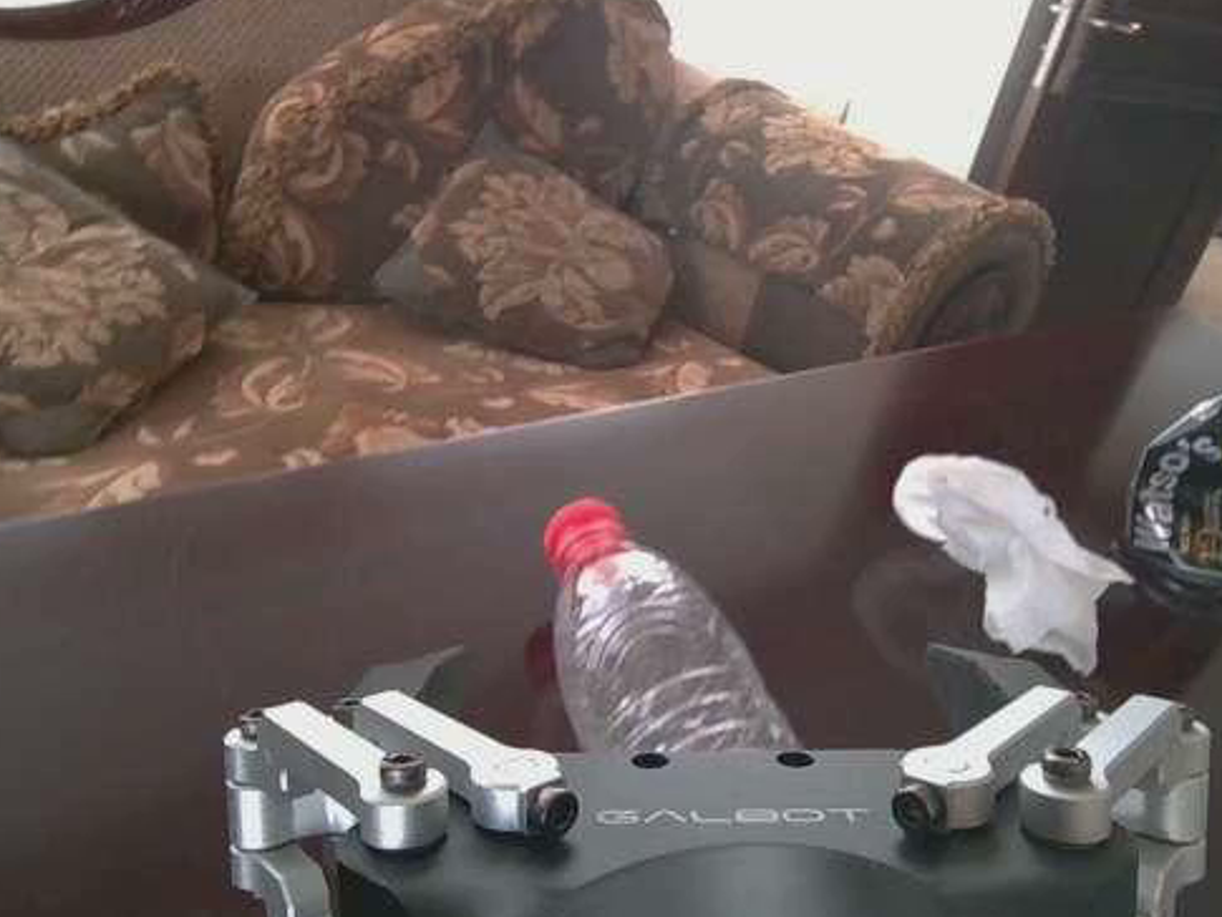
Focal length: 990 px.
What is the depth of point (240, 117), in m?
1.356
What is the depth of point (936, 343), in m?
1.388
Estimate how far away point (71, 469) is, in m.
0.993
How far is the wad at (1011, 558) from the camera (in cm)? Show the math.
Actual span ≈ 11.2 cm
Edge pixels: (911, 462), (1097, 642)
Apparent span = sqrt((1097 - 911)^2 + (642 - 462)^2) = 259 px
Distance from the camera = focal length * actual span / apparent span = 990 * 11.2 / 259 = 42.8 cm
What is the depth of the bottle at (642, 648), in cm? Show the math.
Actual span ≈ 5.9 cm
Edge pixels: (561, 695), (716, 606)
Apparent span = sqrt((716 - 561)^2 + (695 - 606)^2) = 179 px
Distance from the camera = focal length * actual span / apparent span = 990 * 5.9 / 179 = 32.6 cm
